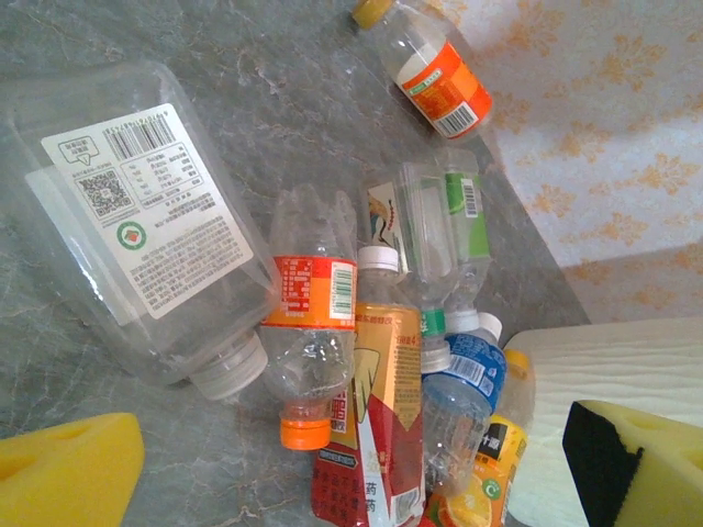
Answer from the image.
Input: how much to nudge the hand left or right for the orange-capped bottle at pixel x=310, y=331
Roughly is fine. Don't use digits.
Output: One inch to the left
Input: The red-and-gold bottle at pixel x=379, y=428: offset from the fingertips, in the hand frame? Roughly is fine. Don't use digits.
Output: One inch to the right; five inches down; five inches forward
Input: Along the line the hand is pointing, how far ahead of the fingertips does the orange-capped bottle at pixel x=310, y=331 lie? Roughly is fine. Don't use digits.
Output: Five inches
